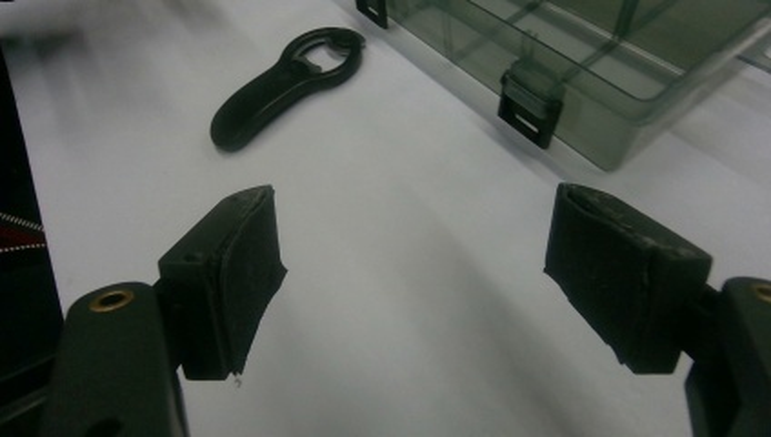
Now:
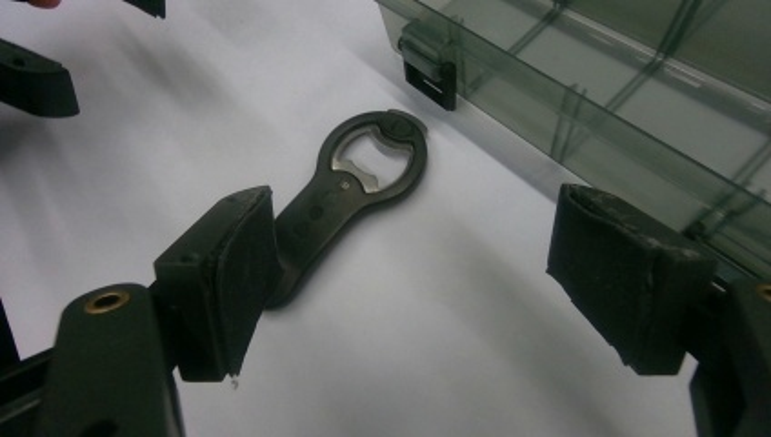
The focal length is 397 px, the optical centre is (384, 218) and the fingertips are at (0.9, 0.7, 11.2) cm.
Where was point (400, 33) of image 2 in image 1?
out of view
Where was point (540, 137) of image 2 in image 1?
[439, 43]
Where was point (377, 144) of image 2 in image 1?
[328, 50]
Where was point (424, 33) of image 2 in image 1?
out of view
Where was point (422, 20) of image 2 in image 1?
out of view
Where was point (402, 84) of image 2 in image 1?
[353, 12]
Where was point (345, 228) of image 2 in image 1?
[294, 100]
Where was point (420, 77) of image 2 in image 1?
[366, 5]
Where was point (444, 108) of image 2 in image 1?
[381, 27]
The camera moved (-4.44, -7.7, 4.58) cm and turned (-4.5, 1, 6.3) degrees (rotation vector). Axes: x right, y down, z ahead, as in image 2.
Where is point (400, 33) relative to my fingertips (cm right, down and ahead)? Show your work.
In image 1: out of view, so can't triangulate
Estimated depth ≈ 16.7 cm
Right of the camera = (x − centre x) × depth ÷ focal length = (400 − 384) × 16.7 ÷ 397 = 0.7 cm
Down from the camera = (y − centre y) × depth ÷ focal length = (33 − 218) × 16.7 ÷ 397 = -7.8 cm
Offset = (right, down, depth) − fingertips = (0.7, -7.8, 16.7) − (0.9, 0.7, 11.2) = (-0.2, -8.5, 5.5) cm
Between the fingers? no
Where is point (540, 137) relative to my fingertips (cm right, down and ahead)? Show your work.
In image 1: (439, 43)
Lens distortion: small
Corrected for the turn = (439, 43) rotated by (4.5, -1, -6.3) degrees = (412, 0)
Shift in y = 0 − 137 = -137 px
Pixels from centre = 0 − 218 = -218 px
Depth = (focal length × move down − pixels from centre × move ahead) ÷ shift = (397 × (-7.7) − (-218) × 4.58) ÷ (-137) = (-3056.9 − (-998.44)) ÷ (-137) = -2058.46 ÷ (-137) = 15.0 cm
Right of the camera = (x − centre x) × depth ÷ focal length = (540 − 384) × 15.0 ÷ 397 = 5.9 cm
Down from the camera = (y − centre y) × depth ÷ focal length = (137 − 218) × 15.0 ÷ 397 = -3.1 cm
Offset = (right, down, depth) − fingertips = (5.9, -3.1, 15.0) − (0.9, 0.7, 11.2) = (5.0, -3.8, 3.8) cm
Between the fingers? no
